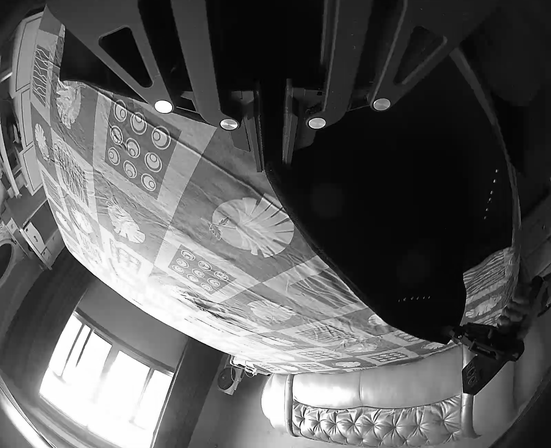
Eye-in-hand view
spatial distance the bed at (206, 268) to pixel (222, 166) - 27.3 cm.
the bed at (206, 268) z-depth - 44.5 cm.
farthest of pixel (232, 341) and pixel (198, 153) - Pixel (232, 341).
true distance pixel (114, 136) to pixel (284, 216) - 30.1 cm.
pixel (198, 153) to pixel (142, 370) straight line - 316.9 cm.
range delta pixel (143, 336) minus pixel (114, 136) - 181.4 cm.
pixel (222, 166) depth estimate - 25.6 cm.
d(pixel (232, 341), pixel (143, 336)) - 211.6 cm.
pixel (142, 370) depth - 186.8 cm.
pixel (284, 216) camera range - 28.5 cm.
